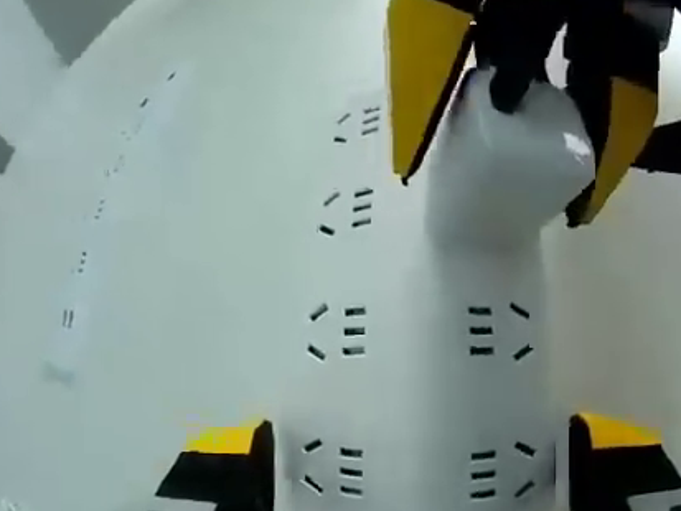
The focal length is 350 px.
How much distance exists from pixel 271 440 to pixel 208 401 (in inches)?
1.67

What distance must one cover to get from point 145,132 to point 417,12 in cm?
21.0

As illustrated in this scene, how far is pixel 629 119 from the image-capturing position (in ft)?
0.227

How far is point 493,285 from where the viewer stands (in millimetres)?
105

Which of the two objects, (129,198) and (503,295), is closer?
(503,295)

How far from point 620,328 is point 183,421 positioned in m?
0.190

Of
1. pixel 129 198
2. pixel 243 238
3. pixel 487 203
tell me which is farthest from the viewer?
pixel 129 198

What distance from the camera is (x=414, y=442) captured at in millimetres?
90

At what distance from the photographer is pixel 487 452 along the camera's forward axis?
0.085 metres

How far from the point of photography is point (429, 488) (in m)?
0.084

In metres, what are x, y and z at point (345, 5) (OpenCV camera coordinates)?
(-0.007, -0.199, 0.229)

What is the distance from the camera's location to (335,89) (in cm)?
18.1

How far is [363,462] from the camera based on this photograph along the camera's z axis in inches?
3.64

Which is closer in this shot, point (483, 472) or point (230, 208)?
point (483, 472)

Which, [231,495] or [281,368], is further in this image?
[281,368]

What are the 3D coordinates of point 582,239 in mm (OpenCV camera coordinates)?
(106, -7, 127)

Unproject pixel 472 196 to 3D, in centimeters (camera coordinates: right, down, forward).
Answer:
(3.6, -1.6, 9.0)

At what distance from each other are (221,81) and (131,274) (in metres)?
0.138

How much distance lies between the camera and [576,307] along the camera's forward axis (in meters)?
0.118

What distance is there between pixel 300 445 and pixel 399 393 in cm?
3.9

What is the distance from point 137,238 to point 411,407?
0.534 ft

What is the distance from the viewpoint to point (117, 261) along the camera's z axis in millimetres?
168

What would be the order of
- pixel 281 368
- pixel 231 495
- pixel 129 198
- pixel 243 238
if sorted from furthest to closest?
pixel 129 198 → pixel 243 238 → pixel 281 368 → pixel 231 495
